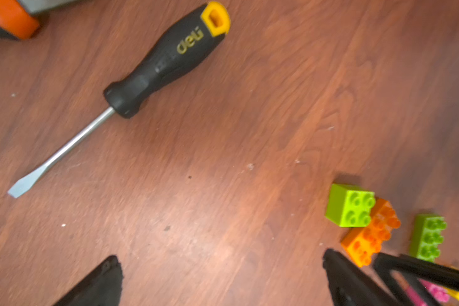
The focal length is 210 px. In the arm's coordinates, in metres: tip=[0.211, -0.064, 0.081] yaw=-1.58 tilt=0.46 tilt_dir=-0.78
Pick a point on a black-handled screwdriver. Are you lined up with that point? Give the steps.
Black-handled screwdriver: at (156, 66)
Spot straight below the gripper: (194, 191)
Offset right in the picture ≈ -0.026 m
Offset up in the picture ≈ 0.086 m
Picture right, in the arm's axes = (cos(yaw), sin(yaw)) = (cos(-1.58), sin(-1.58)) = (-0.009, -1.000)
Picture up, in the arm's axes = (-sin(yaw), cos(yaw)) = (1.000, -0.009)
Move = offset right · picture right + offset up · picture up = -0.026 · (-0.009, -1.000) + 0.086 · (1.000, -0.009) = (0.086, 0.025) m
Target = tip + move = (0.211, -0.064) + (0.086, 0.025) = (0.297, -0.039) m
Length of the move = √(0.086² + 0.025²) = 0.090 m
Lined up (within 0.02 m)? 0.090 ≥ 0.02, so no
